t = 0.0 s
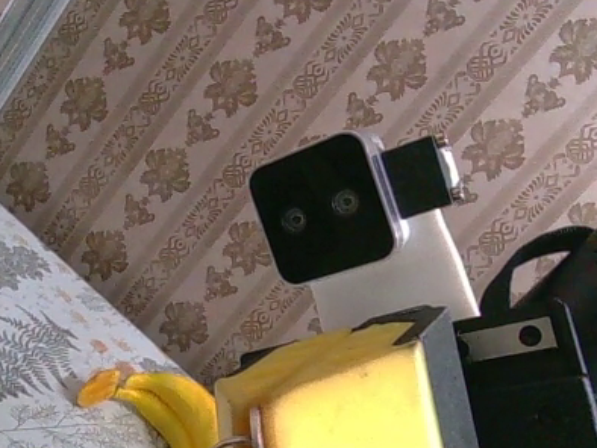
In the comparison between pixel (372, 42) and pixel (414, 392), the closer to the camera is pixel (414, 392).
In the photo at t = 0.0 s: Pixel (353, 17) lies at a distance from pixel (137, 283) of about 42.0 centimetres.
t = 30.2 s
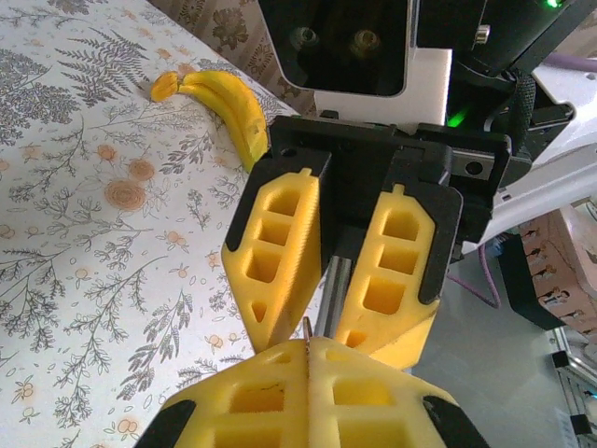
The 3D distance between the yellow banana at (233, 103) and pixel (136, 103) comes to 12.2 centimetres.
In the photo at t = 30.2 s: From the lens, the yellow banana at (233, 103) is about 48.6 centimetres away.
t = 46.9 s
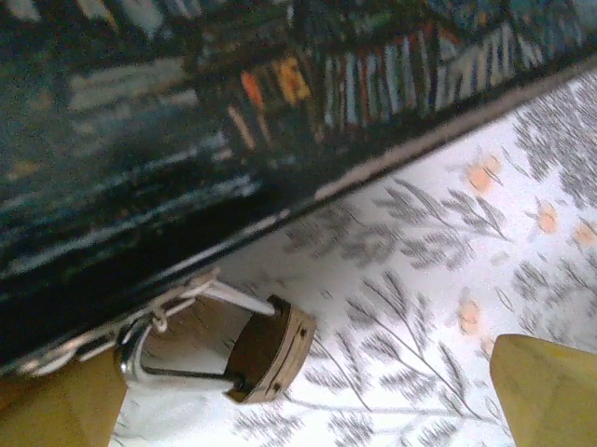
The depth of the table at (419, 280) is 14.9 centimetres.
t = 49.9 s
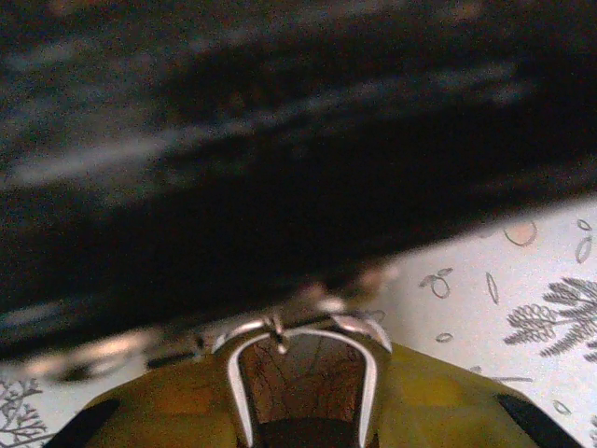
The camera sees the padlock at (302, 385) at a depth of 9.6 centimetres.
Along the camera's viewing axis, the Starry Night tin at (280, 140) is 9.7 centimetres out.
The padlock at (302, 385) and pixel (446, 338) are 4.1 centimetres apart.
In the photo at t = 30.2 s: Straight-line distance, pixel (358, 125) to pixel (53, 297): 28.9 centimetres.
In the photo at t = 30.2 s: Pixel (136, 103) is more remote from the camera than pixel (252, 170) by 31.6 centimetres.
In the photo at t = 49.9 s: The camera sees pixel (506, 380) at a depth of 9.7 centimetres.
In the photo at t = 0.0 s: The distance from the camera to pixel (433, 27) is 69.1 centimetres.
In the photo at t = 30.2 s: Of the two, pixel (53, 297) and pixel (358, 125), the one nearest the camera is pixel (358, 125).
